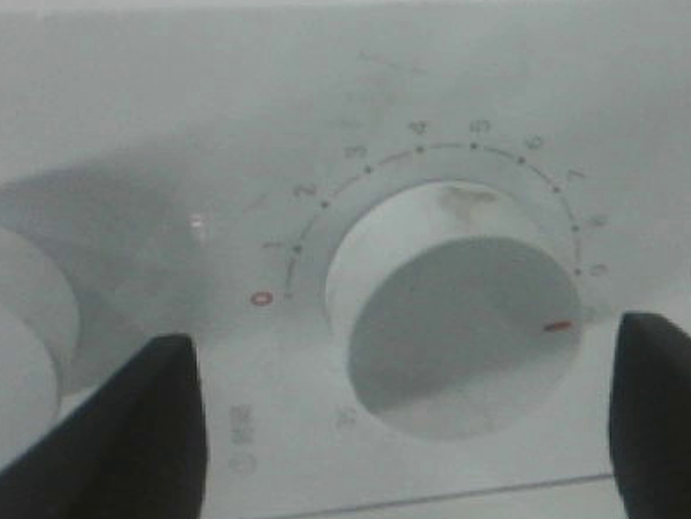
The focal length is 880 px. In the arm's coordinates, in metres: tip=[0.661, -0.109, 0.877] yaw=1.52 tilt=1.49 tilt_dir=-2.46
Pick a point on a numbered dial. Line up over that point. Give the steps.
Numbered dial: pixel (447, 307)
Going straight down, the gripper lands at: (386, 388)
Gap right in the picture ≈ 0.002 m
Gap up in the picture ≈ 0.011 m
Picture right, in the arm's axes = (cos(yaw), sin(yaw)) = (cos(1.52), sin(1.52)) = (0.051, 0.999)
Picture up, in the arm's axes = (-sin(yaw), cos(yaw)) = (-0.999, 0.051)
Move = gap right · picture right + gap up · picture up = 0.002 · (0.051, 0.999) + 0.011 · (-0.999, 0.051) = (-0.011, 0.003) m
New position = tip + move = (0.661, -0.109) + (-0.011, 0.003) = (0.650, -0.106) m
Distance to move = √((-0.011)² + 0.003²) = 0.011 m
Already lined up (within 0.02 m)? 0.011 < 0.02, so yes
